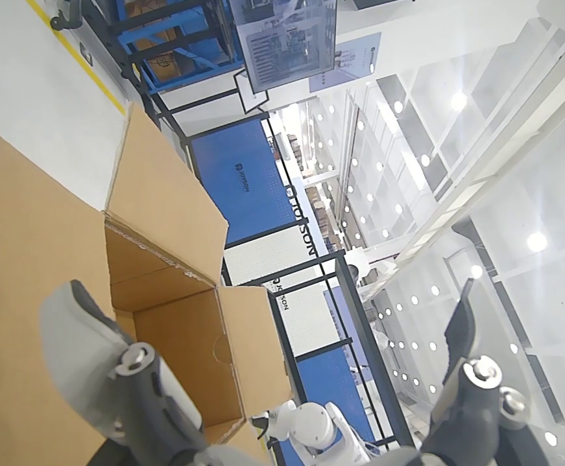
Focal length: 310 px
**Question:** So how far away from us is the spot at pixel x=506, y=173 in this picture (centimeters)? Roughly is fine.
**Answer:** I'd estimate 444cm.

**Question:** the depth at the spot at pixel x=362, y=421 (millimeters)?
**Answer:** Approximately 2836mm.

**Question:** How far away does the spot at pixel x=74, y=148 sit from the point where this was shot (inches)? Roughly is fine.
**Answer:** About 69in.

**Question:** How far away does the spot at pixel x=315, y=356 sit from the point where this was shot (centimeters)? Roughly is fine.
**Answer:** The depth is 305cm.

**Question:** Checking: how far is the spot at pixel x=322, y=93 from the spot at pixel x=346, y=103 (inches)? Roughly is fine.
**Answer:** roughly 62in

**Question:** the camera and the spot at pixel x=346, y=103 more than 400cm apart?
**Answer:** yes

